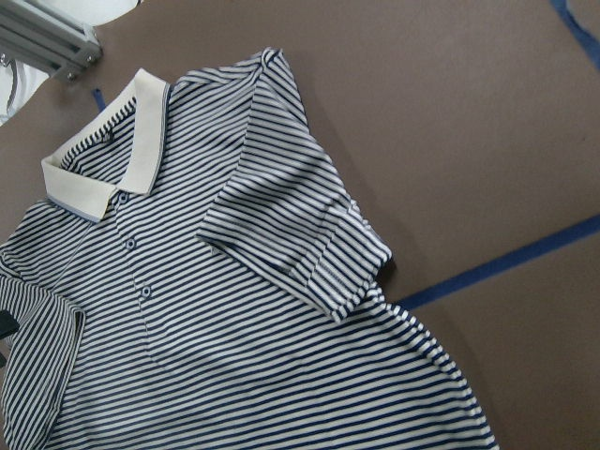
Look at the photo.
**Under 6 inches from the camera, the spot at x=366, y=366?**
Nope

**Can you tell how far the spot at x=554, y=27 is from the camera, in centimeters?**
~29.4 centimeters

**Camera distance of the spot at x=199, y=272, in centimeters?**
~38.9 centimeters

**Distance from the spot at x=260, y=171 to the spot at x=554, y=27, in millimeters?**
~236 millimeters

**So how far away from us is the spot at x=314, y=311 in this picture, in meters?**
~0.337 meters

